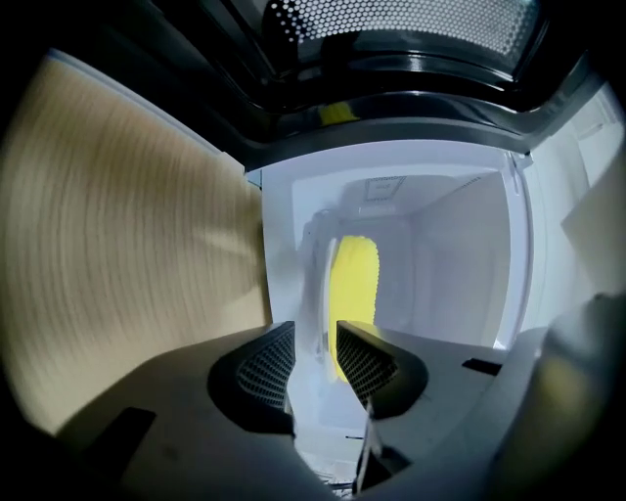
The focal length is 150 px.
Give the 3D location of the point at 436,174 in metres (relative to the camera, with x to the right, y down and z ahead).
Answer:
(0.087, -0.054, 0.081)

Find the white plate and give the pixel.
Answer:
[320, 275]

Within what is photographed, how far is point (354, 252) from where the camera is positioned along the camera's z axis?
11.6 centimetres

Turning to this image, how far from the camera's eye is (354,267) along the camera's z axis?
0.12 meters

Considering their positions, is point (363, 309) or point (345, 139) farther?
point (363, 309)

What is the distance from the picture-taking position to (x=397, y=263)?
302 mm

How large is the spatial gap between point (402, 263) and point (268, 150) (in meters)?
0.33

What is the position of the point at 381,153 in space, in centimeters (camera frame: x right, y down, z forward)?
(4.1, -5.9, 7.6)

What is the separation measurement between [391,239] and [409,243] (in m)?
0.04

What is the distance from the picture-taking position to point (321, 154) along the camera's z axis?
3.26 inches

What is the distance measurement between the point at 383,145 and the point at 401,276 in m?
0.30

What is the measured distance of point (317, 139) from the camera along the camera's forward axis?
7.2 cm

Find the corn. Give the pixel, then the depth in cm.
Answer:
(354, 279), 11.6 cm

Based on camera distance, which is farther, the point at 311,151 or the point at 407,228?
the point at 407,228

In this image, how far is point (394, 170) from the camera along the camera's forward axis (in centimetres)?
8.7

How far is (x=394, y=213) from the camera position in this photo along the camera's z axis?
29.0 cm

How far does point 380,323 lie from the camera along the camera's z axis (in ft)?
1.01

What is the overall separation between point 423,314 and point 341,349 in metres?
0.27

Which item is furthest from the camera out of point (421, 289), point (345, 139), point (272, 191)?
point (421, 289)
